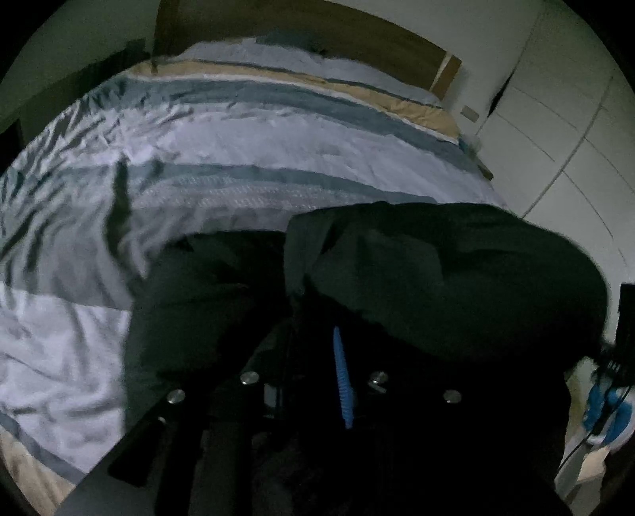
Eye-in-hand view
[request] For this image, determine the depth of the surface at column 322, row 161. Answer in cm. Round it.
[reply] Roughly 42cm from the viewpoint.
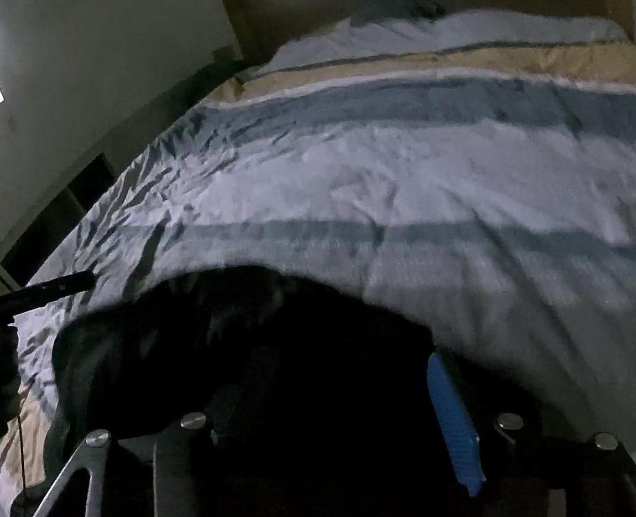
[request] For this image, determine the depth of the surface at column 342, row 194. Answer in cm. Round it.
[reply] Roughly 54cm from the viewpoint.
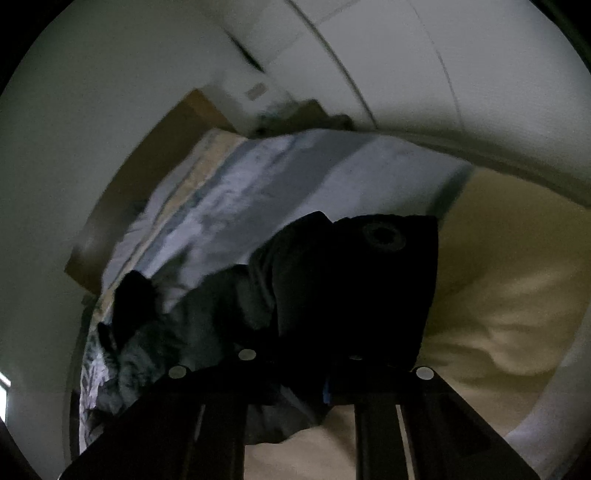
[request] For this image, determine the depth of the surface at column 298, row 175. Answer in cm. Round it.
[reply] Roughly 42cm from the viewpoint.
